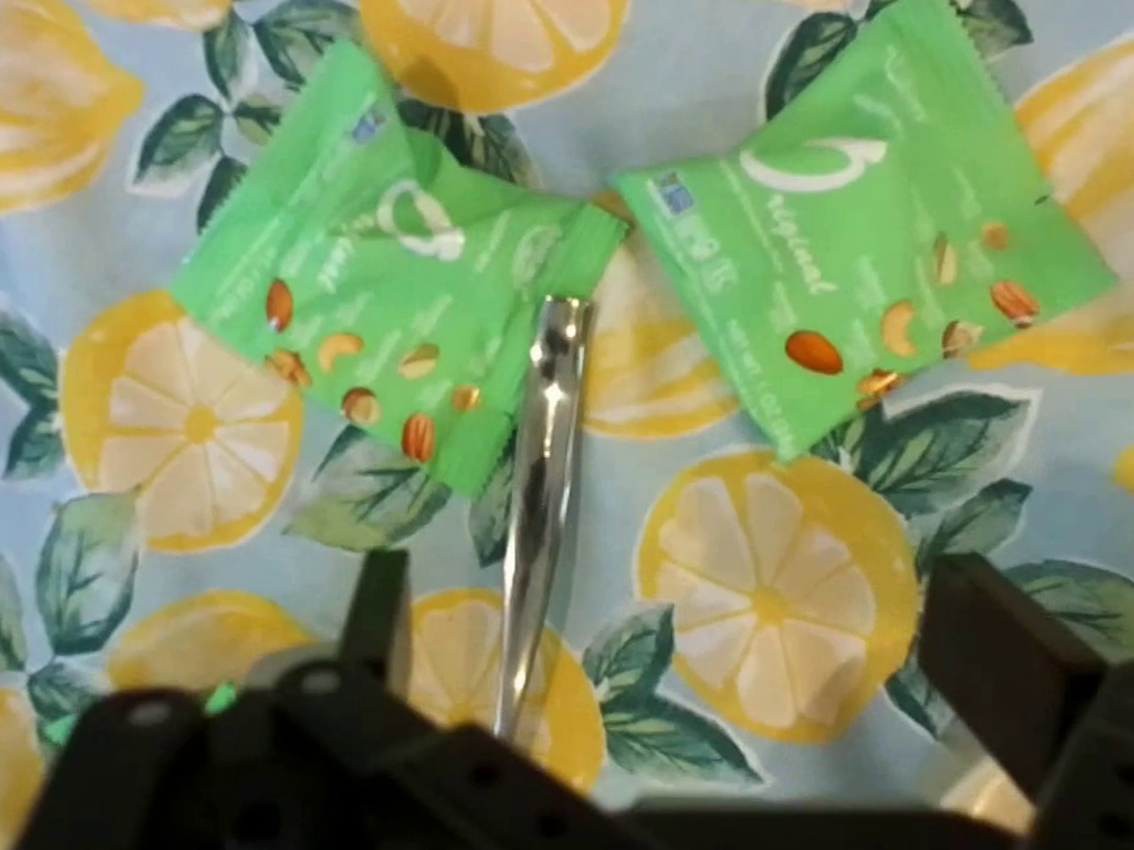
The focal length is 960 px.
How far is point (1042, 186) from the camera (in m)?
0.242
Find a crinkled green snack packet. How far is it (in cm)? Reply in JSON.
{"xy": [385, 289], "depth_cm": 25.5}
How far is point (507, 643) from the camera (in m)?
0.280
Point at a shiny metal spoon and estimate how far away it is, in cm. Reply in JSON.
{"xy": [537, 510], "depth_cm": 27.3}
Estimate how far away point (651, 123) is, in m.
0.256
